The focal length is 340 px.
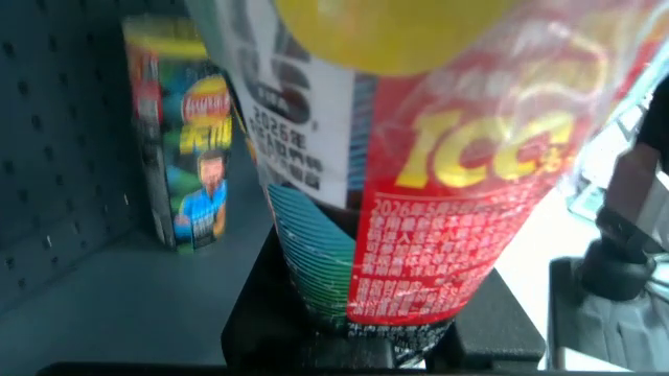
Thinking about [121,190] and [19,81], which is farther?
[121,190]

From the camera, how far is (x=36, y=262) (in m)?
0.27

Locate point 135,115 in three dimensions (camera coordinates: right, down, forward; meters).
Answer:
(-0.149, -0.057, 0.253)

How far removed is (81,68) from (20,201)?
0.10m

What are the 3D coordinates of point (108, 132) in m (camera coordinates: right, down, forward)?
(-0.188, -0.050, 0.280)

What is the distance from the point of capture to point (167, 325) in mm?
283

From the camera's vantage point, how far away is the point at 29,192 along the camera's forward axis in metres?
0.24

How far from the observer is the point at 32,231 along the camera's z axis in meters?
0.26

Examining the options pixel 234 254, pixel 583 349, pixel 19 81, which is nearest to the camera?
pixel 19 81

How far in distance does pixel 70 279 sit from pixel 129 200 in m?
0.08

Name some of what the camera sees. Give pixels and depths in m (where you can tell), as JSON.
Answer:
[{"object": "held can", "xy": [418, 178]}, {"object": "standing can", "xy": [188, 157], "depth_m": 0.282}]

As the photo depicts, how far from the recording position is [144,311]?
0.29 meters

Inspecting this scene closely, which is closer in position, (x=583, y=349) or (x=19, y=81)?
(x=19, y=81)

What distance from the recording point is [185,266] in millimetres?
331

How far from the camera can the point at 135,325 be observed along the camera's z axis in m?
0.28

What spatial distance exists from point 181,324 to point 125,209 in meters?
0.13

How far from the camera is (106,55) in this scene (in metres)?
0.26

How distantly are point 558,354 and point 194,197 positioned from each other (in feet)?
1.61
